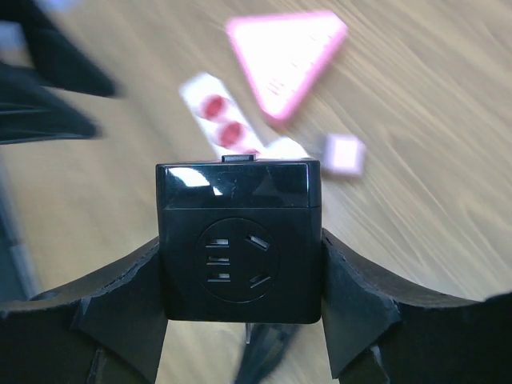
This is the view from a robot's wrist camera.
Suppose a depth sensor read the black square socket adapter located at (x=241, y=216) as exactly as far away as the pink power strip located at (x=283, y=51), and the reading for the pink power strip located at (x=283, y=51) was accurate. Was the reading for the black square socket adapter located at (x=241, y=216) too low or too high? too high
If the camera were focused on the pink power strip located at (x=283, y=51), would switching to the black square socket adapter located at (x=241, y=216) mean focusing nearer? yes
